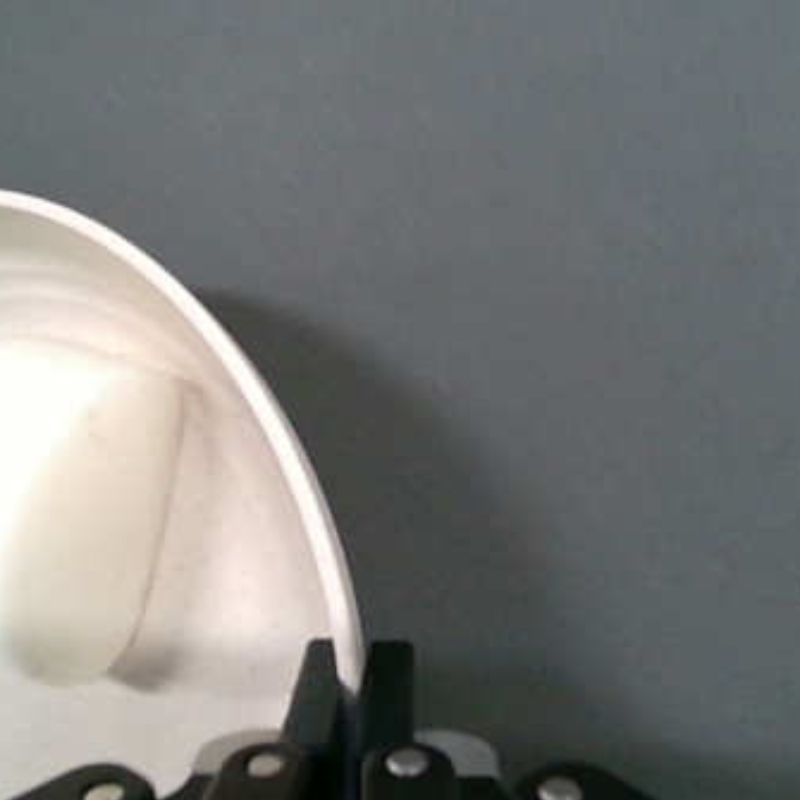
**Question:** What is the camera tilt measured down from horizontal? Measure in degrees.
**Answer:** 74 deg

